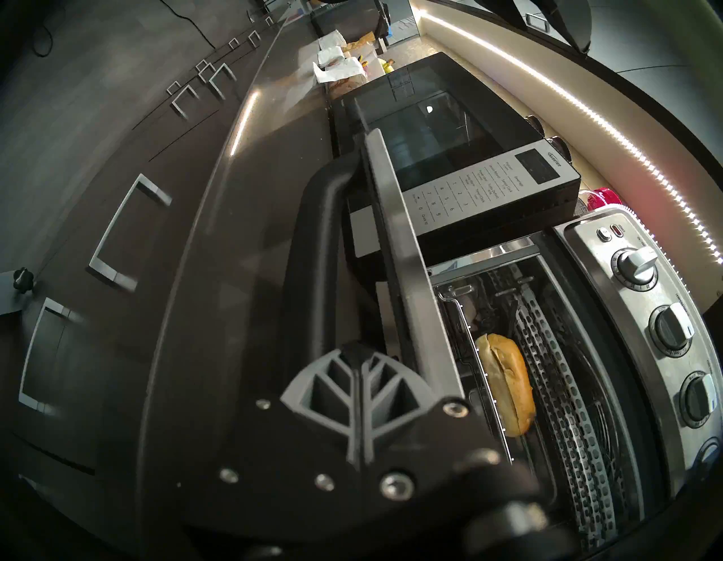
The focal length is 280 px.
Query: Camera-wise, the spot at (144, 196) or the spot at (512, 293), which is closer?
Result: spot at (144, 196)
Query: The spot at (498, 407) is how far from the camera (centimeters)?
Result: 25.0
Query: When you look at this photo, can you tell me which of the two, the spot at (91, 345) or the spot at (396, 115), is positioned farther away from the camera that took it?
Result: spot at (396, 115)
